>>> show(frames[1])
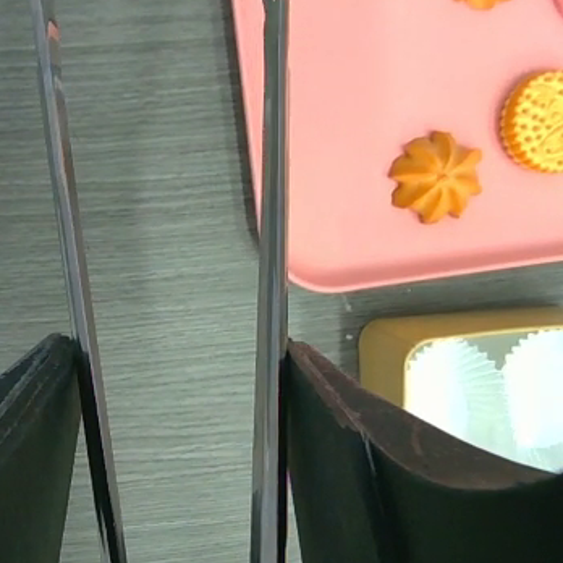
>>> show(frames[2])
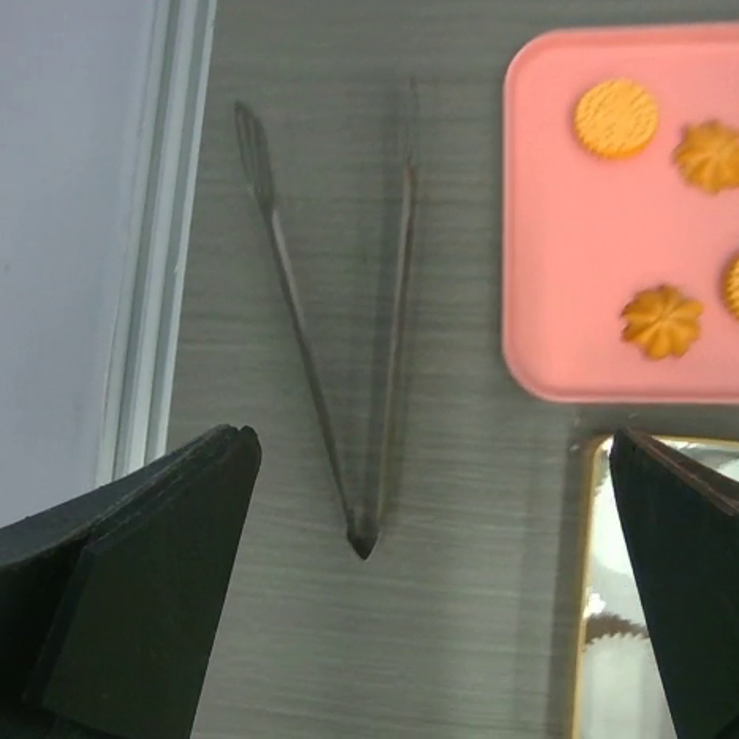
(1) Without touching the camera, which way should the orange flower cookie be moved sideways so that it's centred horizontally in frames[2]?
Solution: left
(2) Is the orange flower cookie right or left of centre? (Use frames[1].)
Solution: right
